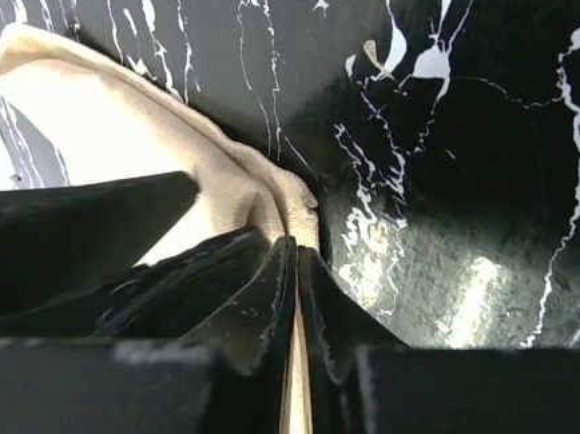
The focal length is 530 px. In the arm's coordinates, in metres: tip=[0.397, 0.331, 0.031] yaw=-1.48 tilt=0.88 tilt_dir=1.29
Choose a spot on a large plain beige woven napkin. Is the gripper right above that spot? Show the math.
Large plain beige woven napkin: pixel (115, 126)
Going straight down, the gripper lands at: (294, 252)
Offset right in the picture: about -0.115 m
Offset up in the picture: about -0.003 m
Picture right, in the arm's axes = (cos(yaw), sin(yaw)) = (cos(-1.48), sin(-1.48)) = (0.091, -0.996)
Picture up, in the arm's axes = (-sin(yaw), cos(yaw)) = (0.996, 0.091)
Move = offset right * picture right + offset up * picture up = -0.115 * (0.091, -0.996) + (-0.003) * (0.996, 0.091) = (-0.013, 0.114) m
Goal = tip + move = (0.397, 0.331) + (-0.013, 0.114) = (0.384, 0.445) m
Length of the move = sqrt((-0.013)^2 + 0.114^2) = 0.115 m
Lined up (within 0.02 m)? 0.115 >= 0.02, so no
